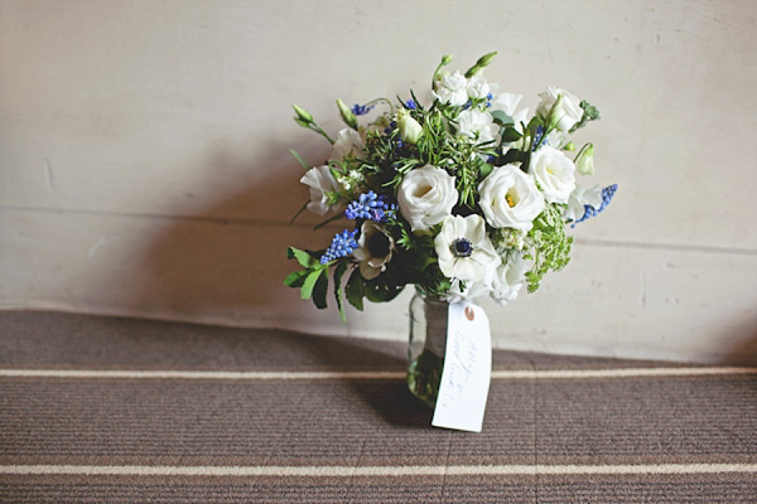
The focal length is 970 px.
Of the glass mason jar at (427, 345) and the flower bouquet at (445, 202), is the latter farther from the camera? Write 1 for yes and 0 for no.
0
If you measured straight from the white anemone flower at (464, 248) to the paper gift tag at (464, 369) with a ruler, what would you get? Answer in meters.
0.144 m
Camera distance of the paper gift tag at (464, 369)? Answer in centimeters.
90.5 cm
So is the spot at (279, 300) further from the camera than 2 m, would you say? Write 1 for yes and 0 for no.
0
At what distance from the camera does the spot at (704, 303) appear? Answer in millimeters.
1036 mm
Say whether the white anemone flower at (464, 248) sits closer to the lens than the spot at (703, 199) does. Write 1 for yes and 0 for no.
1
